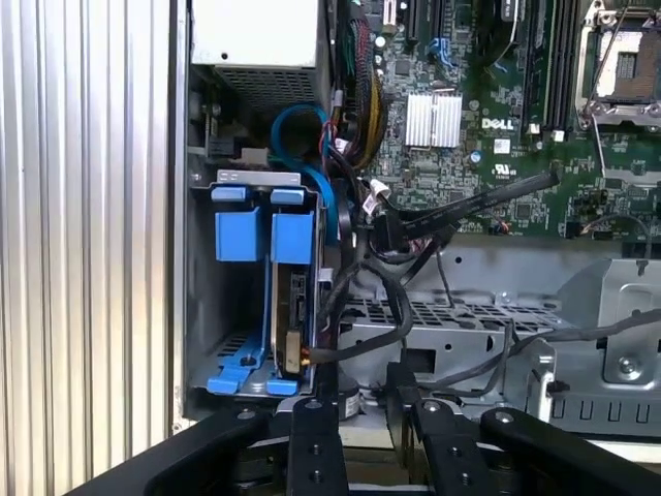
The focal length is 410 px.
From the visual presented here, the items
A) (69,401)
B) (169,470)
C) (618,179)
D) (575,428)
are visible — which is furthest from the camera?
(69,401)

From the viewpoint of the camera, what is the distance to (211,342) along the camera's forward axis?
0.269 meters

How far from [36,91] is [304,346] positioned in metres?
0.351

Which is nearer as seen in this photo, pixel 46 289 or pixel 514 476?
pixel 514 476

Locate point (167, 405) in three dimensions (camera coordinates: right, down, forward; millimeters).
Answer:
(-157, 147, 390)

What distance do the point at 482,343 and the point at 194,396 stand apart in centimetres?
18.6

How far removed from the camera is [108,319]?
382mm

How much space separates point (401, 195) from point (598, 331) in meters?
0.174

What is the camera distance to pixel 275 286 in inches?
8.88

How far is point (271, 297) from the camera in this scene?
241 mm

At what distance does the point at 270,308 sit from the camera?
24.8 centimetres

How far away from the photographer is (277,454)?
4.13 inches

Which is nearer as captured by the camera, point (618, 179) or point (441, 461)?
point (441, 461)

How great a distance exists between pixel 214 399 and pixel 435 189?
235 millimetres

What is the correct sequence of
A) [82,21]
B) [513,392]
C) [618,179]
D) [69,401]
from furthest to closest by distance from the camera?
1. [69,401]
2. [82,21]
3. [618,179]
4. [513,392]

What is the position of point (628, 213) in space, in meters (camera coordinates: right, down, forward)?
(0.250, -0.033, 0.339)

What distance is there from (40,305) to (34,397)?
9.1 centimetres

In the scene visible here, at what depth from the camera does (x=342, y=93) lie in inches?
13.28

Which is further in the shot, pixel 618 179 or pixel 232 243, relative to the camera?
pixel 618 179

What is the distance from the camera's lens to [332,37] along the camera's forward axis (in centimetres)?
26.4

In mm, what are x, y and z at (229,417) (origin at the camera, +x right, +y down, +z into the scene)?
(-27, 44, 107)

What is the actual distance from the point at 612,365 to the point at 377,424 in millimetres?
172

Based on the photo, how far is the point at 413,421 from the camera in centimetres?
11.4
